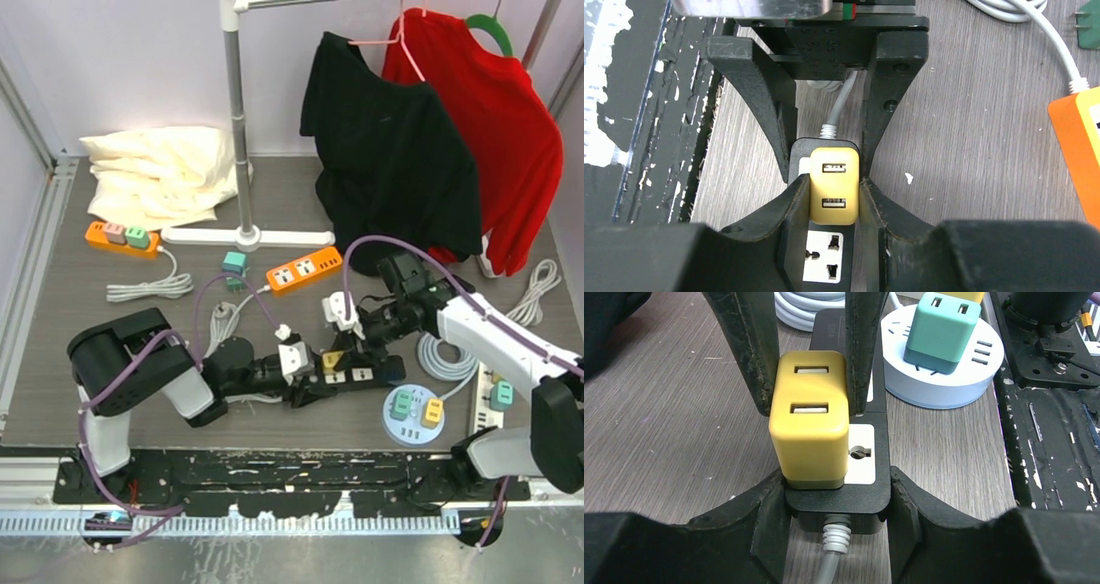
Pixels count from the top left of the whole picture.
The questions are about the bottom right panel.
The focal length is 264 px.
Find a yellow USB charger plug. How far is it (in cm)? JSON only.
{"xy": [808, 422], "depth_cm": 8.2}
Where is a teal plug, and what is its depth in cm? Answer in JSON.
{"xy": [940, 328], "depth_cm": 17.3}
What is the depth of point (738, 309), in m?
0.069
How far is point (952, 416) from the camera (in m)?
0.217
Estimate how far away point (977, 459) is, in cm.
19.6
